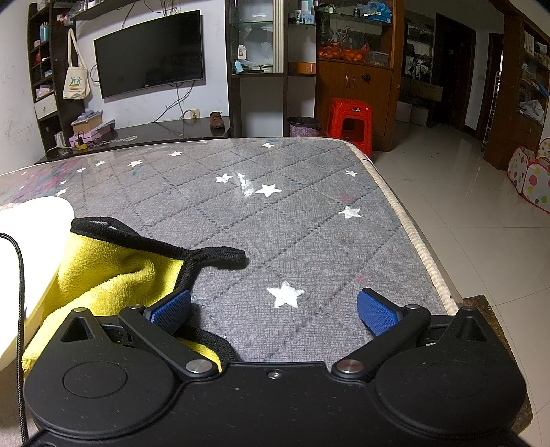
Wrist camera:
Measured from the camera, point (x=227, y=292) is 15.6 centimetres away.
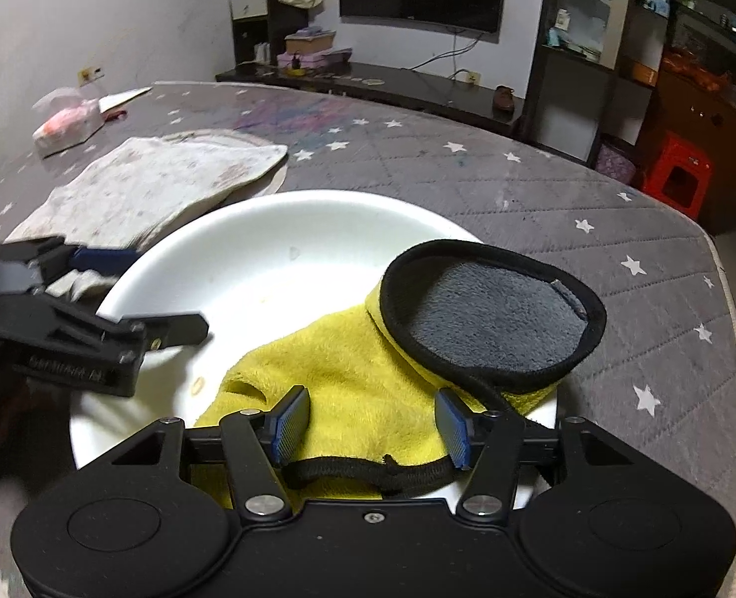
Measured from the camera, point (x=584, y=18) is 110.3 centimetres away.
